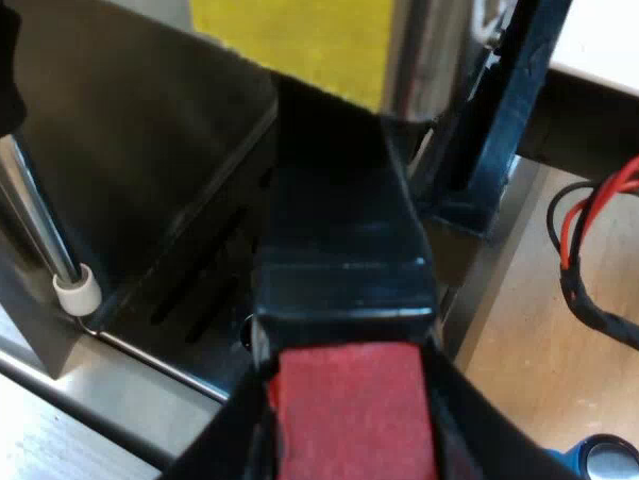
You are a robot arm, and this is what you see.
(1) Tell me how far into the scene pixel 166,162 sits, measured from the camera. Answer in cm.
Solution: 24.3
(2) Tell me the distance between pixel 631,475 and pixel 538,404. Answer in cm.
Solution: 8.6
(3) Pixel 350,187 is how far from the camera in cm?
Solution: 9.7
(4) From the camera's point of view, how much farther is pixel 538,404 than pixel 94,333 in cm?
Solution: 5.5
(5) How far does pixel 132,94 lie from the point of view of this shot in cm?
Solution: 20.8
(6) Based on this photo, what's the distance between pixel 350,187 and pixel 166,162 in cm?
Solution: 16.0
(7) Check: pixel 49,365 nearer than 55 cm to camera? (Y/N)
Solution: Y
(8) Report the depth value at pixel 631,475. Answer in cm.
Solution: 20.7
